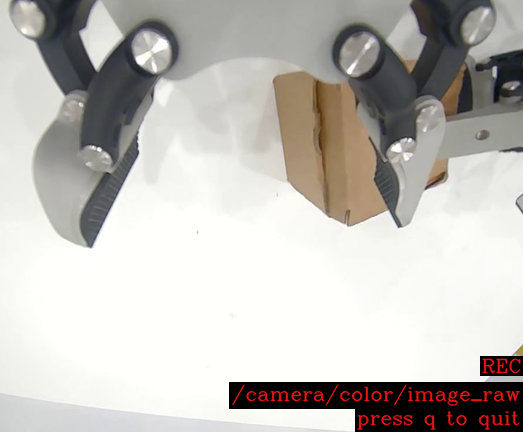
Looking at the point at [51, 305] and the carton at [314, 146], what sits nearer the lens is the carton at [314, 146].
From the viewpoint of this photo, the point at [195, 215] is 246 millimeters away.
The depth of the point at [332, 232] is 280 millimeters.
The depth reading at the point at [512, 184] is 302 millimeters.
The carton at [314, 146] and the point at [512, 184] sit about 273 millimeters from each other.
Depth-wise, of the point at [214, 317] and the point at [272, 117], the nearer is the point at [272, 117].
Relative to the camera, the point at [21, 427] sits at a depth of 1191 millimeters.
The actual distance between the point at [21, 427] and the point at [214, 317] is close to 1681 millimeters.
